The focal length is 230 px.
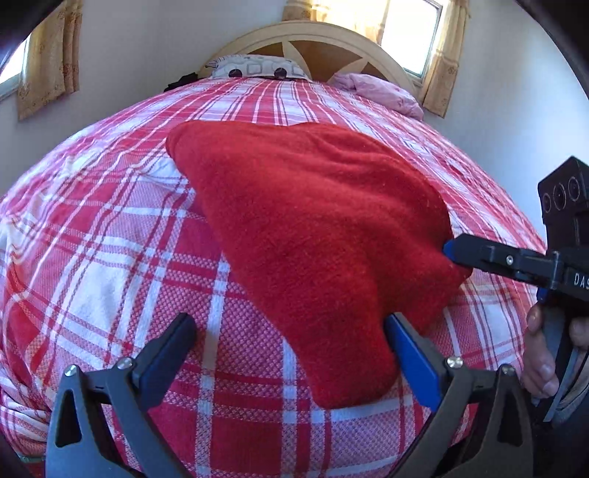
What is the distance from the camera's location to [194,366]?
92 millimetres

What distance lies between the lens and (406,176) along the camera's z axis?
143 mm

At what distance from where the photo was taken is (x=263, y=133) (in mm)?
168

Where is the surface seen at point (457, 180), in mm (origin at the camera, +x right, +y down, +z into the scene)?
(347, -143, 350)

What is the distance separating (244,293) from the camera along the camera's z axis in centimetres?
12.2

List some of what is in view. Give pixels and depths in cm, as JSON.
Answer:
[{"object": "plaid bedspread", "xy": [110, 257], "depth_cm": 11.5}]

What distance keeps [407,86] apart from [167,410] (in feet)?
6.342

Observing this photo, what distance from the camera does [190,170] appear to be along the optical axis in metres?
0.129

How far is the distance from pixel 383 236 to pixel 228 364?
0.340 ft

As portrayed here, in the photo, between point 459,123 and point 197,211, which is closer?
point 197,211

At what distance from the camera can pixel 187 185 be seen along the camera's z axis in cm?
17.3

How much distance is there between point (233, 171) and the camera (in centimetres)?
11.5

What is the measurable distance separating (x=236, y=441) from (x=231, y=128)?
8.01 inches

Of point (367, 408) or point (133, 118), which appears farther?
point (133, 118)

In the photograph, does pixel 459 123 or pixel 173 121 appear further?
pixel 459 123

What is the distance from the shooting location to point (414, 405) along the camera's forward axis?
3.50 inches

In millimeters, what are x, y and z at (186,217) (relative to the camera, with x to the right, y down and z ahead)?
(-70, -23, 145)

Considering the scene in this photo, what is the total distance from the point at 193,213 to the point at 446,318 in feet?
0.649
